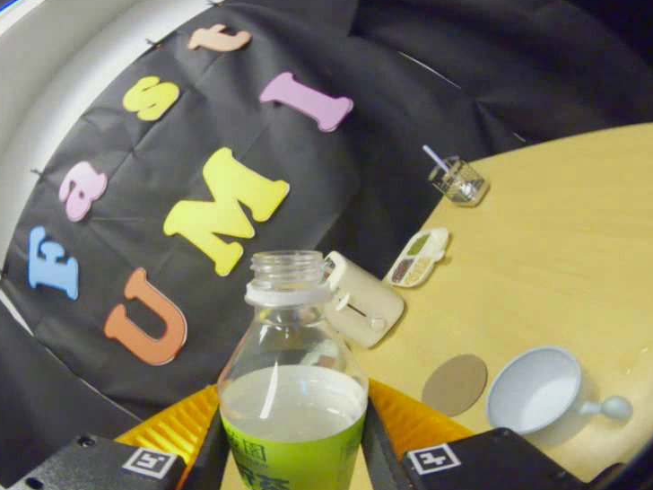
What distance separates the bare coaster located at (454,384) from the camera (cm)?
29.3 centimeters.

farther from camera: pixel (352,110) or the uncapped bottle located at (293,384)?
Pixel (352,110).

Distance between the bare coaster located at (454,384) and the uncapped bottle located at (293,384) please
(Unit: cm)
29.9 centimeters.

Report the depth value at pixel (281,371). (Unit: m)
0.095 meters.

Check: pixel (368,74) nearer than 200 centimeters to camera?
Yes.

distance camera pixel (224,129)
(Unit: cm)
81.8 centimeters.

